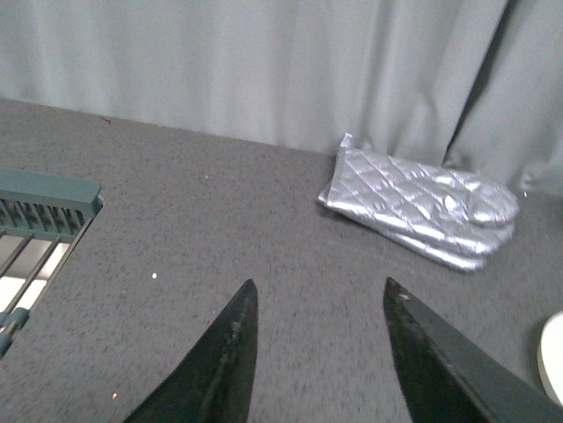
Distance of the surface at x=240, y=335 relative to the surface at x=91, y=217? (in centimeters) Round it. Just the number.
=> 39
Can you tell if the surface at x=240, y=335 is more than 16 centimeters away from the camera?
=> No
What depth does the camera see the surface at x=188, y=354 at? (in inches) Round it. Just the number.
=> 3
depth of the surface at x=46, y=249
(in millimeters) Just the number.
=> 398
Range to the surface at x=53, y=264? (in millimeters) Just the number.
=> 375
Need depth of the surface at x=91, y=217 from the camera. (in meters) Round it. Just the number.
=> 0.41
